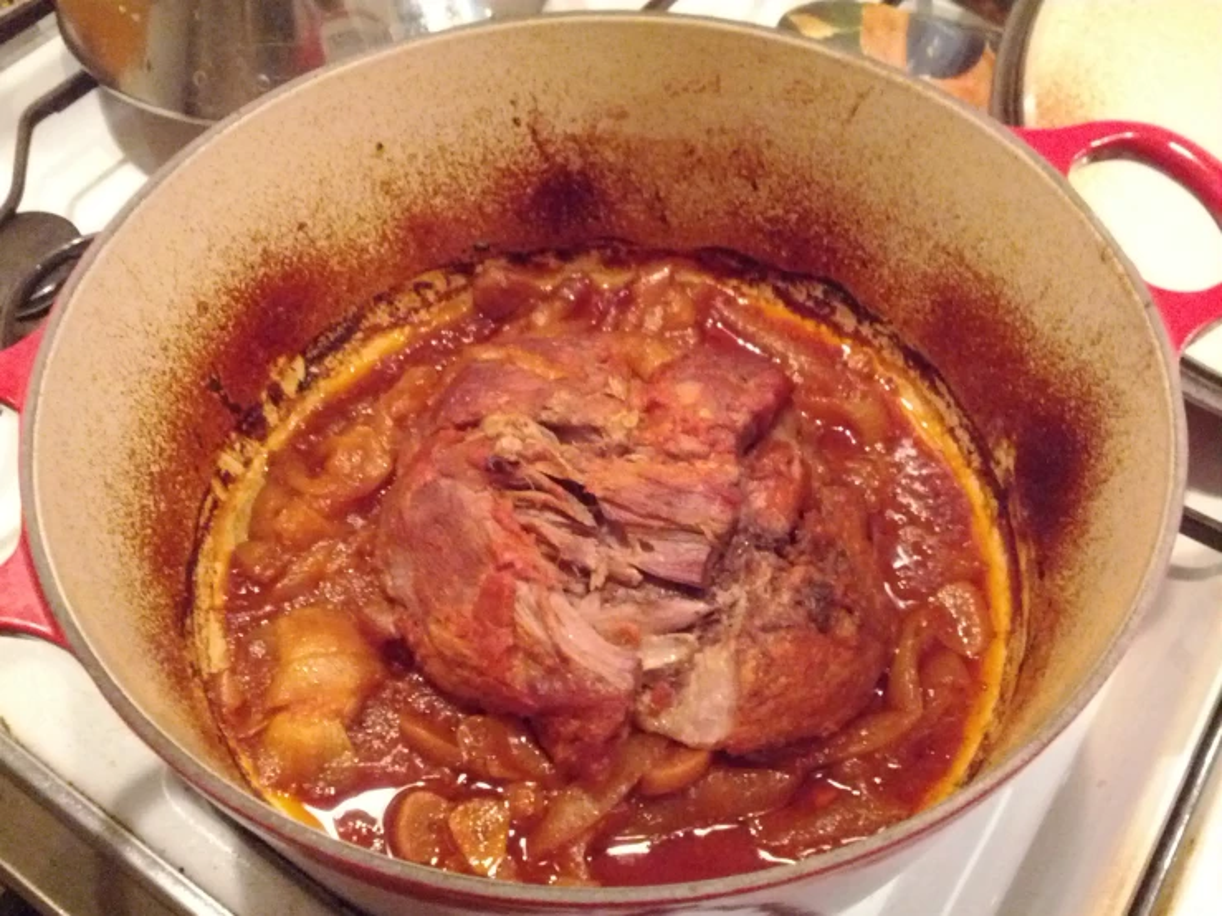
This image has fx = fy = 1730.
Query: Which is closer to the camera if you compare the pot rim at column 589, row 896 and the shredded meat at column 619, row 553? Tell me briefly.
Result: Should be the pot rim.
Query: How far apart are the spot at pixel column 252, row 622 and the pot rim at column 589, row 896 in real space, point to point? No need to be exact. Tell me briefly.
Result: About 177 millimeters.
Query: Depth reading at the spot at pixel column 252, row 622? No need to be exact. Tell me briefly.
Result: Roughly 505 millimeters from the viewpoint.
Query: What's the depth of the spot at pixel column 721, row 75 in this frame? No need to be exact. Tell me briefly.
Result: 526 millimeters or so.
